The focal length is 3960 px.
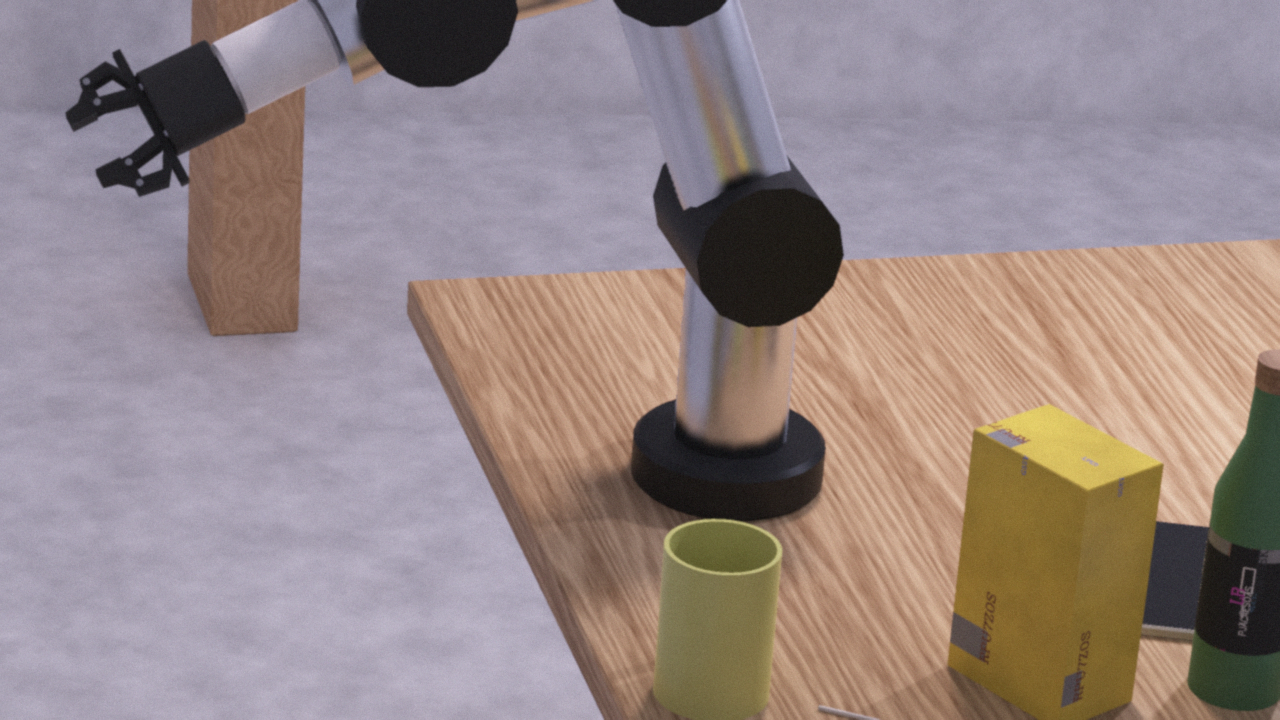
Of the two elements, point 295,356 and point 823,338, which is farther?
point 295,356

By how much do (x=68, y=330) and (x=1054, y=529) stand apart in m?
2.27

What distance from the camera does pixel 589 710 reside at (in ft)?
12.47

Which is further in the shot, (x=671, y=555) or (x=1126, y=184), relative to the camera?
(x=1126, y=184)

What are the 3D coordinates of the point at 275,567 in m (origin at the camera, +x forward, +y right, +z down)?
(4.020, -0.370, 0.211)

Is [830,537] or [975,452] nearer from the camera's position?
[975,452]

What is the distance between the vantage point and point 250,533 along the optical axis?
4083mm

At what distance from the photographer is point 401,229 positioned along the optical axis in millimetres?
4816

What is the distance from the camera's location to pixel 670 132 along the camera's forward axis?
102.06 inches

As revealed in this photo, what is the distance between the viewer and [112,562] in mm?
4008

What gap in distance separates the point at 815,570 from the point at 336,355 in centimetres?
191.5

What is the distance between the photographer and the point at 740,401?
8.769 ft

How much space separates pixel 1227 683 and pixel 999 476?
0.666ft

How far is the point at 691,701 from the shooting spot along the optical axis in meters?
2.44

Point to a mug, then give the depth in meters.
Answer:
(717, 619), 2.410 meters

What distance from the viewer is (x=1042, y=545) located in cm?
242.7

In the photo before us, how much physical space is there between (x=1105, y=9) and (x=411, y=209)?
1.00 m

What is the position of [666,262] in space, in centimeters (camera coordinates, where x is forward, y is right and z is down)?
(477.7, 3.2, -11.8)
